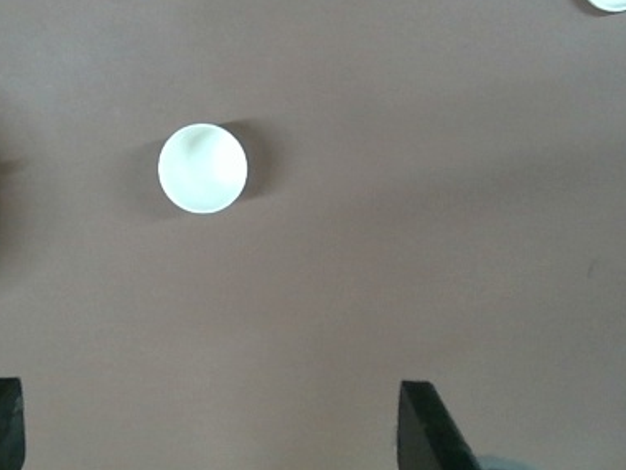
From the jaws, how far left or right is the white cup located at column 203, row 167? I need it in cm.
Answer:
3.3 left
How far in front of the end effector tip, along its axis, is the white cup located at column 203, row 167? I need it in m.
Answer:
0.424
